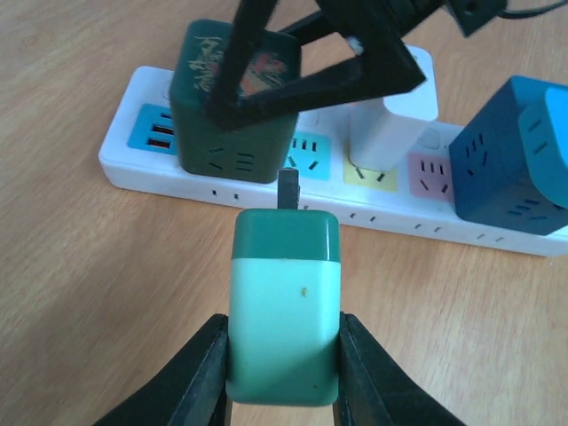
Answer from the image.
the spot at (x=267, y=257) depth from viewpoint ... 3 in.
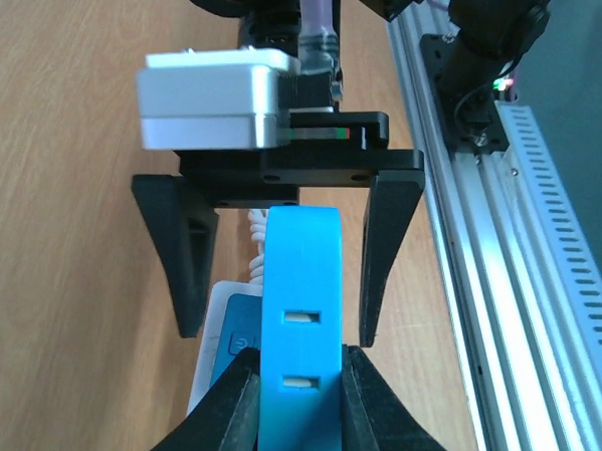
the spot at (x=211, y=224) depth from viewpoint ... 9 in.
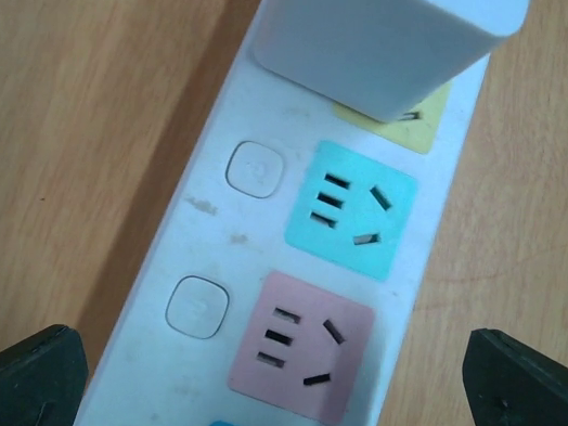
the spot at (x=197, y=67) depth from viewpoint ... 6 in.
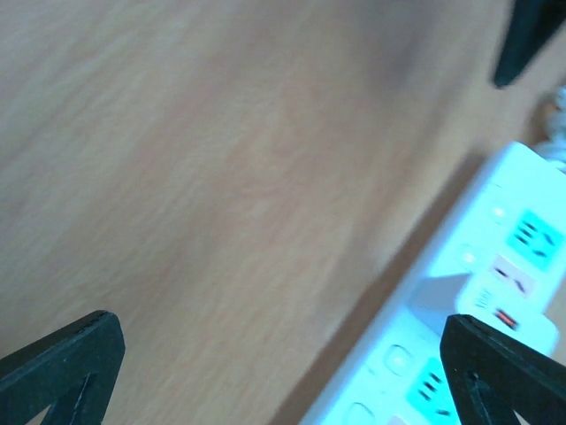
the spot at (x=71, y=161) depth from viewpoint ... 10 in.
